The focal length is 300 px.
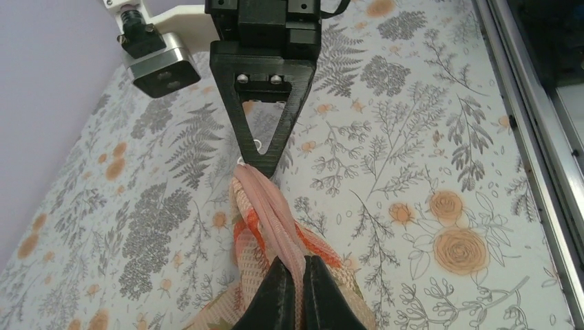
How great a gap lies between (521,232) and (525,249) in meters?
0.01

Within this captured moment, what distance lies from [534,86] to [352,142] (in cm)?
18.1

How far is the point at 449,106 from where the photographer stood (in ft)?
1.03

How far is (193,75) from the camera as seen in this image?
8.70 inches

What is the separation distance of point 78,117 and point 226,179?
437 mm

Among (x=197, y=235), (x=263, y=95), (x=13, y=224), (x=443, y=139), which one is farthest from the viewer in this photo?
(x=13, y=224)

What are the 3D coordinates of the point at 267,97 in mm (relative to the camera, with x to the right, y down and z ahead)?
(-18, -47, 212)

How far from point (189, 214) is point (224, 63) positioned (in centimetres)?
24.6

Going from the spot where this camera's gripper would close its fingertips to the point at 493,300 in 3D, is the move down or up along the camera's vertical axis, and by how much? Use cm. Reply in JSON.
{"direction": "down", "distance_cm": 6.7}

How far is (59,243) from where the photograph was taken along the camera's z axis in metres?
0.45

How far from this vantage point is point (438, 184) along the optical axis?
0.28 metres

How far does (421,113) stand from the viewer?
0.32 m

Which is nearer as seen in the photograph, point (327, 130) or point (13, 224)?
point (327, 130)

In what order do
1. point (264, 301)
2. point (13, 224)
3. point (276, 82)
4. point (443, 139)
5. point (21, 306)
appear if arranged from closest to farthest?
point (264, 301) → point (276, 82) → point (443, 139) → point (21, 306) → point (13, 224)

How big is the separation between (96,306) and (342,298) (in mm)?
413

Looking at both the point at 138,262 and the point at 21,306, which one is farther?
the point at 21,306

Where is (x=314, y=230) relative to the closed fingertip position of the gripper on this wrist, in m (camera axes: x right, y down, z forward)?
(0.020, 0.033, 0.206)

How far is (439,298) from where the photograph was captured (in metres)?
0.23

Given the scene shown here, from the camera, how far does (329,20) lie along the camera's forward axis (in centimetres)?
46.7

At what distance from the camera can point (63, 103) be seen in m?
0.58

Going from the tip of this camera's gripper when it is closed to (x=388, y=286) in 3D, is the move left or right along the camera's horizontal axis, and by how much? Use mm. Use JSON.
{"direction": "right", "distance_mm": 79}

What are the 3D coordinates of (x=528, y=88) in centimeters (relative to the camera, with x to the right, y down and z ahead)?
(23.0, -7.4, 28.8)

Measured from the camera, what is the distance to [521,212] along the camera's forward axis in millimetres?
241

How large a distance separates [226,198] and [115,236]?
17.8cm

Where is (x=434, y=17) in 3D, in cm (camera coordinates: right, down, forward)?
(18.4, -19.1, 38.5)

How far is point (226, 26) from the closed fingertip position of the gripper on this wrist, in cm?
14.4
